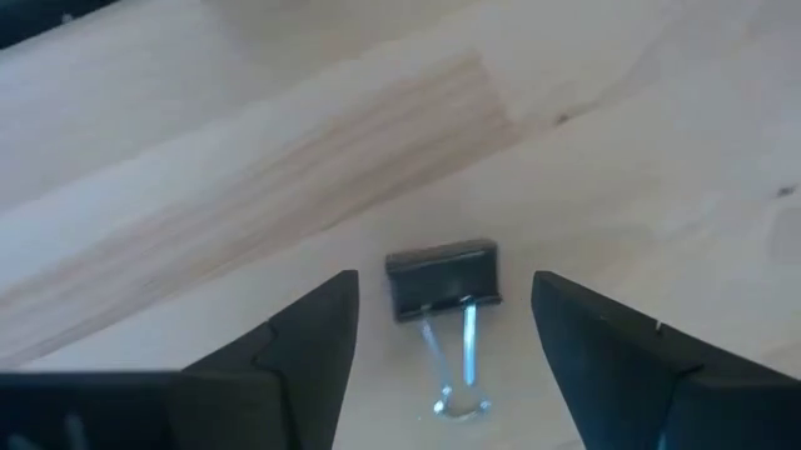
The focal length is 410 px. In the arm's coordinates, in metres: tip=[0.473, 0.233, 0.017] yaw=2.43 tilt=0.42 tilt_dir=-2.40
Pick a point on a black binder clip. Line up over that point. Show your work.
Black binder clip: at (443, 276)
Where the gripper would land: (433, 288)
Error right in the picture ≈ 0.004 m
Error up in the picture ≈ 0.003 m
Picture right, in the arm's axes = (cos(yaw), sin(yaw)) = (cos(2.43), sin(2.43)) = (-0.757, 0.653)
Picture up, in the arm's axes = (-sin(yaw), cos(yaw)) = (-0.653, -0.757)
Move = error right * picture right + error up * picture up = 0.004 * (-0.757, 0.653) + 0.003 * (-0.653, -0.757) = (-0.005, 0.000) m
Target = tip + move = (0.473, 0.233) + (-0.005, 0.000) = (0.468, 0.233) m
Length of the move = sqrt((-0.005)^2 + 0.000^2) = 0.005 m
Lined up before the move (within 0.02 m)? 0.005 < 0.02, so yes
